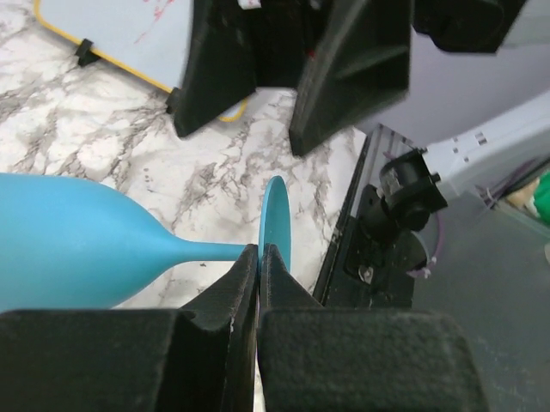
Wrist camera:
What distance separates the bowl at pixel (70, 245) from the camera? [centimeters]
It's about 15.1 centimeters away.
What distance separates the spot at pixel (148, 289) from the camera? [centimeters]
It's about 36.5 centimeters away.
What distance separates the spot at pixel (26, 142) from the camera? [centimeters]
It's about 41.2 centimeters away.
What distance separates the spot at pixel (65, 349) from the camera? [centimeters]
It's about 3.1 centimeters away.
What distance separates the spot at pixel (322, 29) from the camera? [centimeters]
It's about 19.6 centimeters away.
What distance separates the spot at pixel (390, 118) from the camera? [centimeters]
It's about 73.6 centimeters away.
